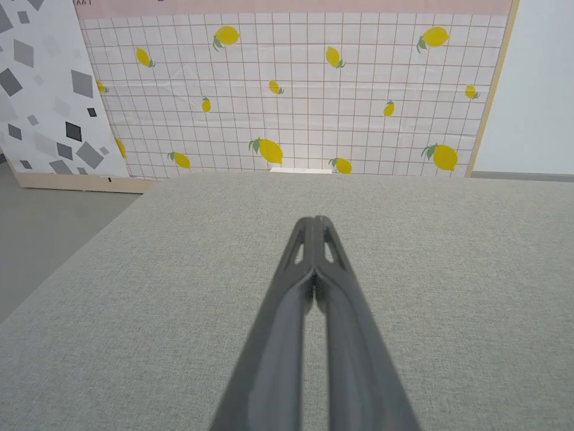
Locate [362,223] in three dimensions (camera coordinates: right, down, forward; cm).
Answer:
(9.4, 1.0, 36.3)

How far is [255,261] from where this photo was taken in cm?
32.2

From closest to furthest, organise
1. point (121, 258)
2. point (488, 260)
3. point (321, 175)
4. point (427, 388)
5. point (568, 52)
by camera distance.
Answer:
point (427, 388) < point (488, 260) < point (121, 258) < point (321, 175) < point (568, 52)

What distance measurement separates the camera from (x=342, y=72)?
85.2cm

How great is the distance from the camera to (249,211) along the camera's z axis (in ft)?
1.332

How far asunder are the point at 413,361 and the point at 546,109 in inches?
48.25

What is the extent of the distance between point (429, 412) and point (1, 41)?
4.846 ft

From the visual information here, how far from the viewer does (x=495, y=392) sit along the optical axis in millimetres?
197

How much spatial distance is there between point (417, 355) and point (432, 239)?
0.147m

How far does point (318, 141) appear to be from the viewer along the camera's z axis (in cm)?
98.6

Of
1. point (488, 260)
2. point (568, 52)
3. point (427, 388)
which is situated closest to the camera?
point (427, 388)

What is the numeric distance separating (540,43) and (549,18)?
72 millimetres

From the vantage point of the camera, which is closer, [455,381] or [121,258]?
[455,381]

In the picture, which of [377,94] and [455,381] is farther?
[377,94]

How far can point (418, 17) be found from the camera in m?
0.746

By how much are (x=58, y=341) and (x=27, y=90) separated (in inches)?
47.11

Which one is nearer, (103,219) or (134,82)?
(134,82)

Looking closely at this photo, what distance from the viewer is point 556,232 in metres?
0.325

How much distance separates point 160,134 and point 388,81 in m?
0.801

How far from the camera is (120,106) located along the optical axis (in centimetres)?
102.5

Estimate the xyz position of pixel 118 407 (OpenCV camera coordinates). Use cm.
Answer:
(-12.4, 14.1, 21.9)

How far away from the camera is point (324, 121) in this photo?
944 millimetres

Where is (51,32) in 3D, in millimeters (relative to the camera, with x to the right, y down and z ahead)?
(-750, -582, 907)
